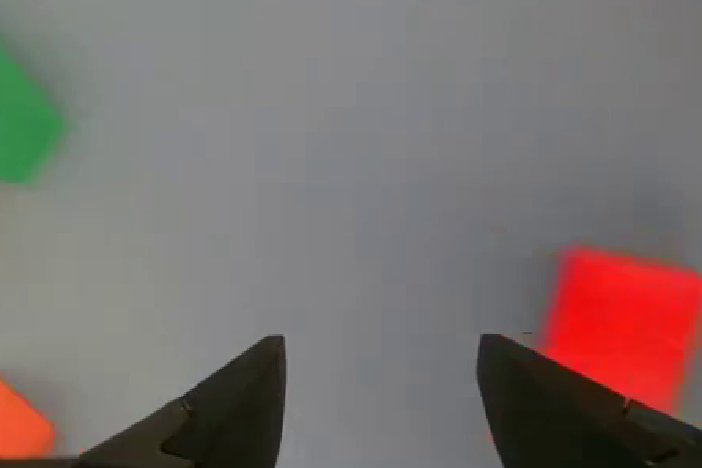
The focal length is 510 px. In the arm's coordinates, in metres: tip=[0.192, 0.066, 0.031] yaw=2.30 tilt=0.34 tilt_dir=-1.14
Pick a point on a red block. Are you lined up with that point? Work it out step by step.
Red block: at (630, 303)
Spot straight below the gripper: (413, 300)
Offset right in the image: about 0.050 m
Offset up in the image: about 0.010 m
Image right, in the arm's axes = (cos(yaw), sin(yaw)) = (cos(2.30), sin(2.30)) = (-0.666, 0.746)
Image up, in the arm's axes = (-sin(yaw), cos(yaw)) = (-0.746, -0.666)
Move = offset right * image right + offset up * image up = 0.050 * (-0.666, 0.746) + 0.010 * (-0.746, -0.666) = (-0.041, 0.031) m
Goal = tip + move = (0.192, 0.066) + (-0.041, 0.031) = (0.151, 0.097) m
Distance to move = sqrt((-0.041)^2 + 0.031^2) = 0.051 m
Lined up (within 0.02 m)? 0.051 >= 0.02, so no
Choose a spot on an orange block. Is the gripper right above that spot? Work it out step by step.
Orange block: at (7, 430)
Spot straight below the gripper: (413, 300)
Offset right in the image: about -0.140 m
Offset up in the image: about -0.058 m
Image right, in the arm's axes = (cos(yaw), sin(yaw)) = (cos(2.30), sin(2.30)) = (-0.666, 0.746)
Image up, in the arm's axes = (-sin(yaw), cos(yaw)) = (-0.746, -0.666)
Move = offset right * image right + offset up * image up = -0.140 * (-0.666, 0.746) + (-0.058) * (-0.746, -0.666) = (0.137, -0.066) m
Goal = tip + move = (0.192, 0.066) + (0.137, -0.066) = (0.329, 0.000) m
Distance to move = sqrt(0.137^2 + (-0.066)^2) = 0.152 m
Lined up (within 0.02 m)? 0.152 >= 0.02, so no
